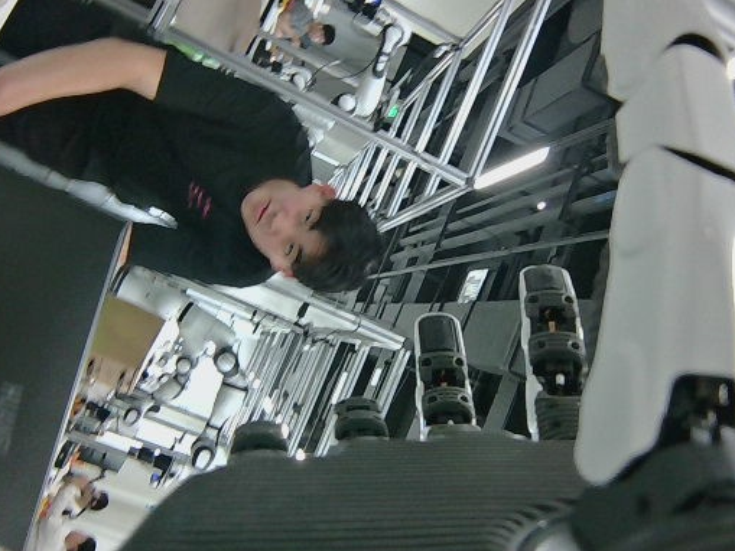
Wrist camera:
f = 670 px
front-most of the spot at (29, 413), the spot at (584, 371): The spot at (584, 371)
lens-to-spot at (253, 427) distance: 18.3cm
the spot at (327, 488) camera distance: 9.2cm
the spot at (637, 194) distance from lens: 9.2cm
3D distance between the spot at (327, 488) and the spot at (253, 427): 9.5cm
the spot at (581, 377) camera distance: 20.1cm
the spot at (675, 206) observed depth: 8.6cm
